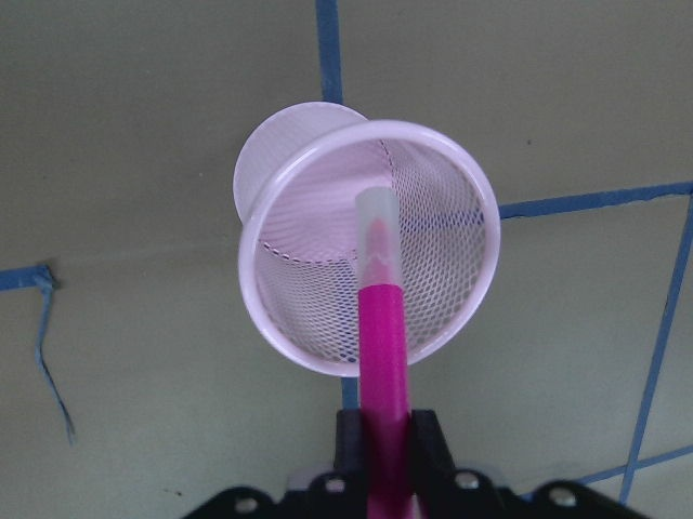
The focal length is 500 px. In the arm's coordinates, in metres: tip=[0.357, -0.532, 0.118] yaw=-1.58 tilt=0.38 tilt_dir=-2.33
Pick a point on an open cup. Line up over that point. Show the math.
Open cup: at (303, 270)
Going straight down, the gripper lands at: (385, 440)
Gap right in the image ~ -0.003 m
Gap up in the image ~ 0.017 m
Image right, in the arm's axes = (cos(yaw), sin(yaw)) = (cos(-1.58), sin(-1.58)) = (-0.009, -1.000)
Image up, in the arm's axes = (-sin(yaw), cos(yaw)) = (1.000, -0.009)
Move = gap right * image right + gap up * image up = -0.003 * (-0.009, -1.000) + 0.017 * (1.000, -0.009) = (0.017, 0.003) m
New position = tip + move = (0.357, -0.532) + (0.017, 0.003) = (0.374, -0.529) m
Distance to move = sqrt(0.017**2 + 0.003**2) = 0.017 m
Lined up before the move (within 0.02 m)? 0.017 < 0.02, so yes
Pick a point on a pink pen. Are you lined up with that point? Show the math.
Pink pen: at (382, 323)
Going straight down, the gripper lands at: (385, 440)
Gap right in the image ~ 0.004 m
Gap up in the image ~ 0.036 m
Image right, in the arm's axes = (cos(yaw), sin(yaw)) = (cos(-1.58), sin(-1.58)) = (-0.009, -1.000)
Image up, in the arm's axes = (-sin(yaw), cos(yaw)) = (1.000, -0.009)
Move = gap right * image right + gap up * image up = 0.004 * (-0.009, -1.000) + 0.036 * (1.000, -0.009) = (0.036, -0.004) m
New position = tip + move = (0.357, -0.532) + (0.036, -0.004) = (0.393, -0.536) m
Distance to move = sqrt(0.036**2 + (-0.004)**2) = 0.036 m
Lined up (within 0.02 m)? 0.036 >= 0.02, so no
